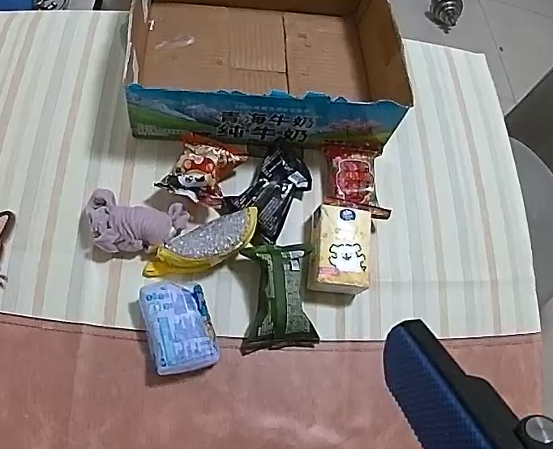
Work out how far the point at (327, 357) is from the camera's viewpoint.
roughly 54.7 centimetres
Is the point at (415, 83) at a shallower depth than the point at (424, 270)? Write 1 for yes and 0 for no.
0
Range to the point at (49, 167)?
roughly 55.6 centimetres
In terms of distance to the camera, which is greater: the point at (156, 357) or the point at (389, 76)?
the point at (389, 76)
